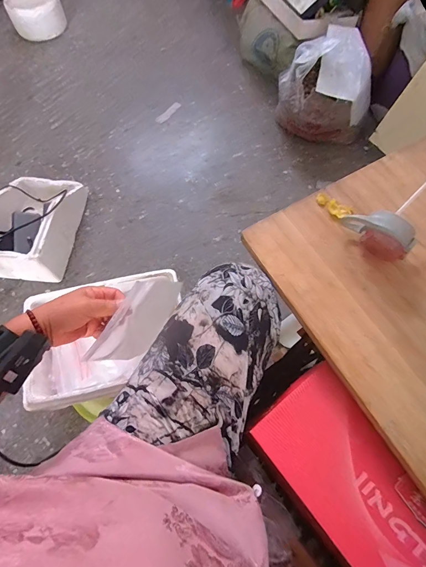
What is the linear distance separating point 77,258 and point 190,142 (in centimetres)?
60.4

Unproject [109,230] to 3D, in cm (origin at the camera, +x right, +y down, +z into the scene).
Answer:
(-33.8, -17.4, 100.6)

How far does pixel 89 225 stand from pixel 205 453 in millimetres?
839

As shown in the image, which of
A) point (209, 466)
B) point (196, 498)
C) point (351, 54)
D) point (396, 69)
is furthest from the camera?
point (396, 69)

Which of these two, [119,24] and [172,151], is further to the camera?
[119,24]

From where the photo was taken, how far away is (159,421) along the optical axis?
382 millimetres

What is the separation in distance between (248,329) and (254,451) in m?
0.21

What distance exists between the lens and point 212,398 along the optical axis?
399mm

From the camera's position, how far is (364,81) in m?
1.03

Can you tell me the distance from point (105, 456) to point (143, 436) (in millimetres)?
47

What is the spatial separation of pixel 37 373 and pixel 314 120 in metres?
1.11

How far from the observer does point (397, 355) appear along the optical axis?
1.410 ft

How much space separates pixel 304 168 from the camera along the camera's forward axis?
113.9cm

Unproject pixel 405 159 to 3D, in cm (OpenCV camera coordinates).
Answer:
(35.6, -22.9, 57.2)

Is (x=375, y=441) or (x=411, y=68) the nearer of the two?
(x=375, y=441)

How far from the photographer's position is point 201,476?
0.36 meters

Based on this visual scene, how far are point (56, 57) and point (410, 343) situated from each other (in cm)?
177.8

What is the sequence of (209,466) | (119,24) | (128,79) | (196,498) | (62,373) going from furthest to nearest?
(119,24) > (128,79) > (62,373) > (209,466) > (196,498)

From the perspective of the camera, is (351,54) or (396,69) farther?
(396,69)

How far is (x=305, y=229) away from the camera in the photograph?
0.51 m

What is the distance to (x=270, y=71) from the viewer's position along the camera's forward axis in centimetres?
127.9

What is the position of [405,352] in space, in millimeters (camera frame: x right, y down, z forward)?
(271, 98, 435)

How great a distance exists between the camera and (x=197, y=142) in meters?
1.17
